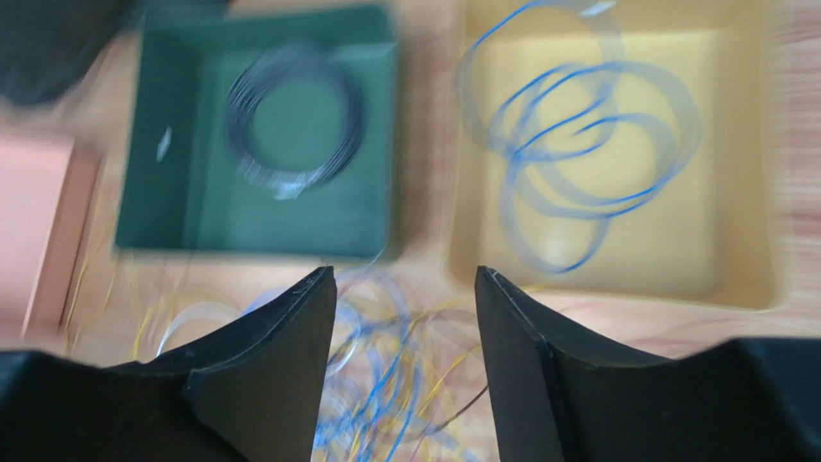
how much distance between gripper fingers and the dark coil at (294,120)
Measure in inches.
9.6 inches

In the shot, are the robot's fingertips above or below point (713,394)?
above

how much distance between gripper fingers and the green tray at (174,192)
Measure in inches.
10.7 inches

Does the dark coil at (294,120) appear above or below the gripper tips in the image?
above

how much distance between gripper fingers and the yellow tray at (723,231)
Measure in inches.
9.3 inches

